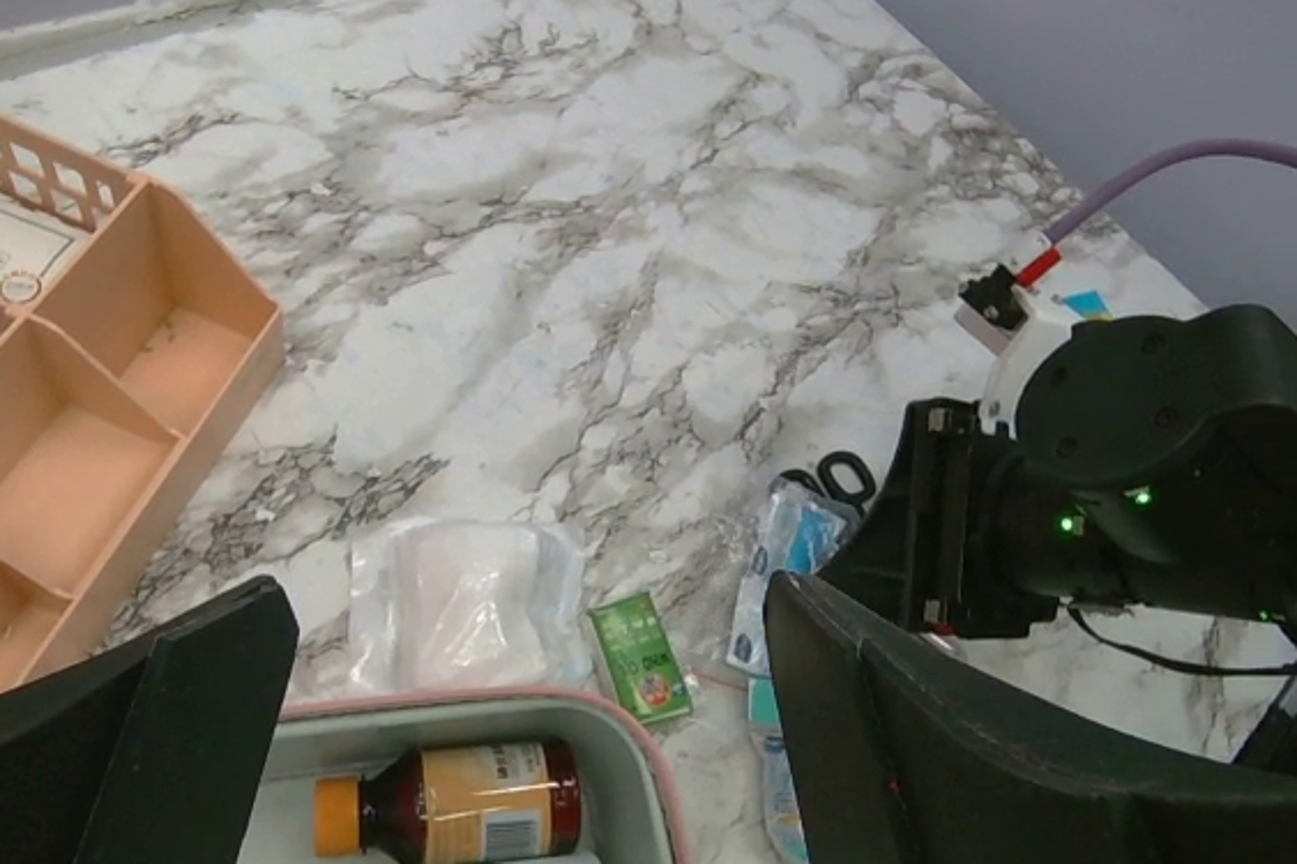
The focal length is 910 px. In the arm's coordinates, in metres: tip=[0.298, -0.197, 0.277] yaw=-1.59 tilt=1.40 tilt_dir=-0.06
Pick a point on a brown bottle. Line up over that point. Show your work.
Brown bottle: at (466, 805)
Going straight down, the gripper lands at: (413, 815)
Offset right in the image ≈ 0.019 m
Offset up in the image ≈ 0.004 m
Image right, in the arm's axes = (cos(yaw), sin(yaw)) = (cos(-1.59), sin(-1.59)) = (-0.019, -1.000)
Image up, in the arm's axes = (-sin(yaw), cos(yaw)) = (1.000, -0.019)
Move = offset right * image right + offset up * image up = 0.019 * (-0.019, -1.000) + 0.004 * (1.000, -0.019) = (0.004, -0.019) m
Target = tip + move = (0.298, -0.197) + (0.004, -0.019) = (0.302, -0.216) m
Distance to move = sqrt(0.004^2 + (-0.019)^2) = 0.019 m
Lined up before the move (within 0.02 m)? 0.019 < 0.02, so yes
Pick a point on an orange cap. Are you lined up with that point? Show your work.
Orange cap: at (339, 839)
Going straight down, the gripper lands at: (413, 815)
Offset right in the image ≈ -0.025 m
Offset up in the image ≈ -0.007 m
Image right, in the arm's axes = (cos(yaw), sin(yaw)) = (cos(-1.59), sin(-1.59)) = (-0.019, -1.000)
Image up, in the arm's axes = (-sin(yaw), cos(yaw)) = (1.000, -0.019)
Move = offset right * image right + offset up * image up = -0.025 * (-0.019, -1.000) + (-0.007) * (1.000, -0.019) = (-0.007, 0.025) m
Target = tip + move = (0.298, -0.197) + (-0.007, 0.025) = (0.291, -0.172) m
Distance to move = sqrt((-0.007)^2 + 0.025^2) = 0.026 m
Lined up (within 0.02 m)? 0.026 >= 0.02, so no
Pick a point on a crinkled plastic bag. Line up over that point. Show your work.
Crinkled plastic bag: at (461, 602)
Going straight down, the gripper lands at: (413, 815)
Offset right in the image ≈ 0.015 m
Offset up in the image ≈ 0.092 m
Image right, in the arm's axes = (cos(yaw), sin(yaw)) = (cos(-1.59), sin(-1.59)) = (-0.019, -1.000)
Image up, in the arm's axes = (-sin(yaw), cos(yaw)) = (1.000, -0.019)
Move = offset right * image right + offset up * image up = 0.015 * (-0.019, -1.000) + 0.092 * (1.000, -0.019) = (0.092, -0.017) m
Target = tip + move = (0.298, -0.197) + (0.092, -0.017) = (0.390, -0.214) m
Distance to move = sqrt(0.092^2 + (-0.017)^2) = 0.094 m
Lined up before the move (within 0.02 m)? 0.094 >= 0.02, so no
